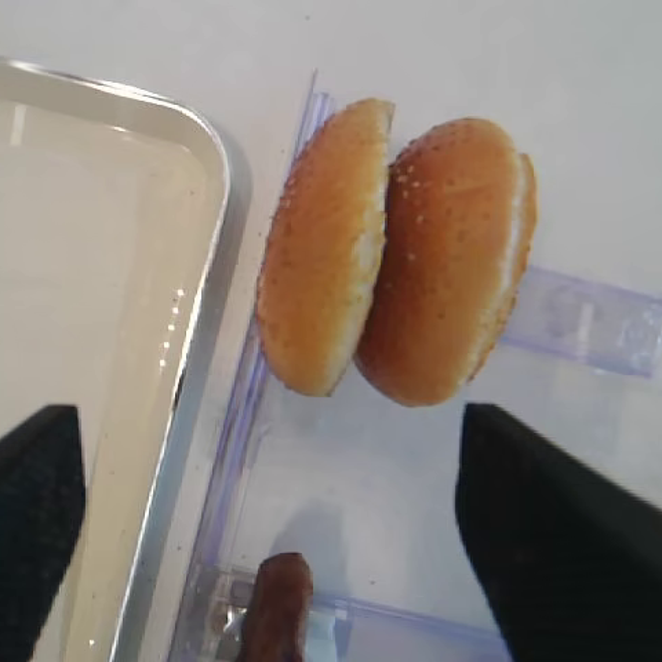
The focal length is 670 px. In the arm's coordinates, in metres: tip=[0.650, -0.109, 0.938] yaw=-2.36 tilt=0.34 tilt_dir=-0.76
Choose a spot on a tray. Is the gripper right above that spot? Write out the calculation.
Tray: pixel (25, 214)
Going straight down, the gripper lands at: (271, 382)
Gap right in the image: about -0.098 m
Gap up in the image: about 0.055 m
Image right, in the arm's axes = (cos(yaw), sin(yaw)) = (cos(-2.36), sin(-2.36)) = (-0.710, -0.704)
Image up, in the arm's axes = (-sin(yaw), cos(yaw)) = (0.704, -0.710)
Move = gap right * image right + gap up * image up = -0.098 * (-0.710, -0.704) + 0.055 * (0.704, -0.710) = (0.108, 0.030) m
Target = tip + move = (0.650, -0.109) + (0.108, 0.030) = (0.758, -0.079) m
Length of the move = sqrt(0.108^2 + 0.030^2) = 0.112 m
Lined up (within 0.02 m)? 0.112 >= 0.02, so no
